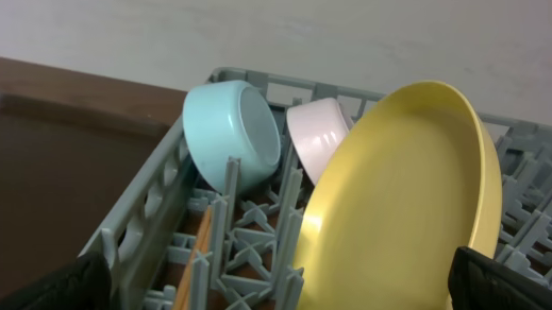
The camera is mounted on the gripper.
Operator: Tell me which of the spot at pixel 49,159 and the spot at pixel 440,157 sits nearer to the lens.
Robot: The spot at pixel 440,157
Operator: What's the range from the camera to the spot at pixel 205,157? Give it in inches.
Robot: 12 inches
Operator: The spot at pixel 545,127 — depth? Give it in inches.
Robot: 19 inches
Operator: How much distance separates the camera from the spot at pixel 483,49? Give it in inches.
Robot: 22 inches
Operator: Can you see whether the spot at pixel 257,151 or the spot at pixel 7,42 is farther from the camera?
Robot: The spot at pixel 7,42
